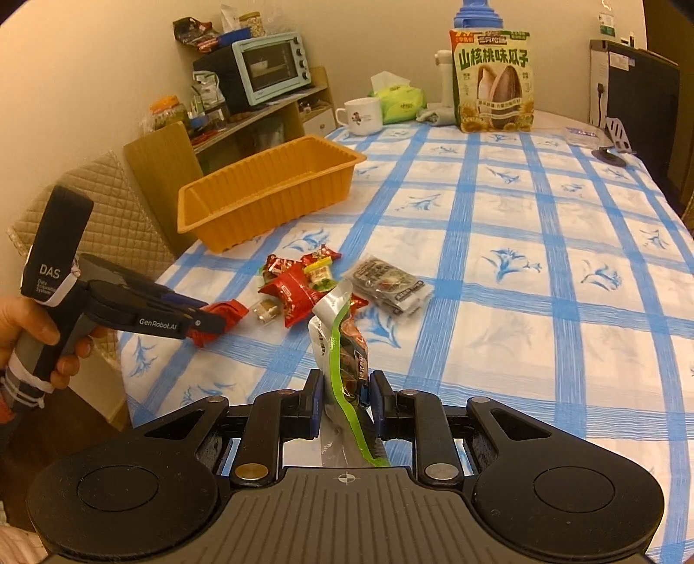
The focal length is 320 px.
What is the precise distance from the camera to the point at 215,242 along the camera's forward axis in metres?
0.413

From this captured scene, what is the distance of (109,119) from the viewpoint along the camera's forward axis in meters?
0.805

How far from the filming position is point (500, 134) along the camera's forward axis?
60.4 centimetres

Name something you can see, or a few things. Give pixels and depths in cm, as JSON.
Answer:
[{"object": "large sunflower seed bag", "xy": [492, 82], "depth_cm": 53.2}, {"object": "green tissue pack", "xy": [401, 103], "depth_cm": 72.1}, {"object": "white mug", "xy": [362, 115], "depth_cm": 66.5}, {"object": "toaster oven", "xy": [269, 65], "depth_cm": 111.6}]

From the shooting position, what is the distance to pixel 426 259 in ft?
1.121

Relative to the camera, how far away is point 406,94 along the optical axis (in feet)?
2.357

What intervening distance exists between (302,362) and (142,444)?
0.719 ft

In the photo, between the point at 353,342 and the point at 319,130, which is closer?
the point at 353,342

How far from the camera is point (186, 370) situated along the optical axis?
0.292 metres

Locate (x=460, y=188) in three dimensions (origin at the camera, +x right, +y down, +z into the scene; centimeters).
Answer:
(17.0, -16.7, 44.3)

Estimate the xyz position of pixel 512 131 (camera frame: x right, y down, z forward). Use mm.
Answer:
(389, -396, 613)

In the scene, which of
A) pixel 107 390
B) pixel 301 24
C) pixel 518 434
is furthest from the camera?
pixel 301 24

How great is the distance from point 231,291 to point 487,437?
1.138ft

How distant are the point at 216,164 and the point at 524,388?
1512 millimetres

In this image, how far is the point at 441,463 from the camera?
0.059 meters

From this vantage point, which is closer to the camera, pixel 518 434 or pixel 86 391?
pixel 518 434

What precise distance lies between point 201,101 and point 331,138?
80.0 centimetres

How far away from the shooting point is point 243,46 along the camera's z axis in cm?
92.8
